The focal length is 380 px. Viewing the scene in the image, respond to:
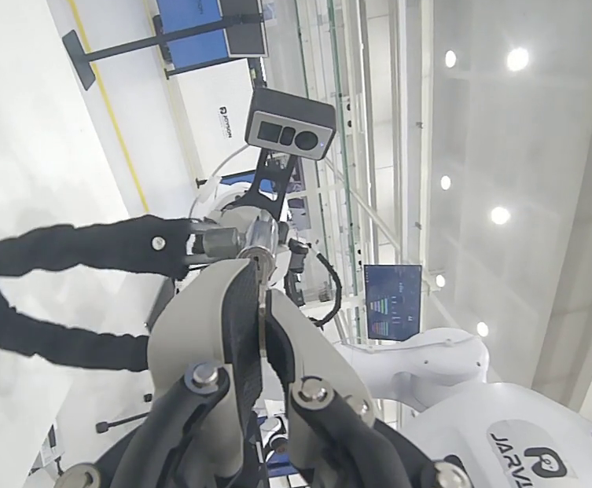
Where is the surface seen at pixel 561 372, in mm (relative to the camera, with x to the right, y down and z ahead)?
(3035, 1461, 4347)

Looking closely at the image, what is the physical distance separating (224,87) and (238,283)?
3.85 m

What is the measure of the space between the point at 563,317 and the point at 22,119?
16.336 ft

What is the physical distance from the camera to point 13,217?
357 millimetres

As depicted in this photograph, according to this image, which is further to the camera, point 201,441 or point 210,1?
point 210,1

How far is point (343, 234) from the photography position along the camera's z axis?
16.927ft

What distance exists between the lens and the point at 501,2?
3870mm

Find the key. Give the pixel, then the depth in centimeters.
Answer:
[263, 318], 11.7 centimeters

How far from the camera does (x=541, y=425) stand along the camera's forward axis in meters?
0.36

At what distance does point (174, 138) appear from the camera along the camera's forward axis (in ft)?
11.81

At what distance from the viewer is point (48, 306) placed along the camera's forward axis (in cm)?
38.2

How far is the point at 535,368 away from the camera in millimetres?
4362

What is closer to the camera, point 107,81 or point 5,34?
point 5,34

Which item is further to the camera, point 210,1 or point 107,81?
point 210,1

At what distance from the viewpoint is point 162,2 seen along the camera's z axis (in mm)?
3194

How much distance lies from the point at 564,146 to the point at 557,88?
52.1 centimetres

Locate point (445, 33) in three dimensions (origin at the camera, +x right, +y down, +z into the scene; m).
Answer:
(1.605, -2.272, 4.400)

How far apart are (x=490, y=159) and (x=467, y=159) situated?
272 millimetres
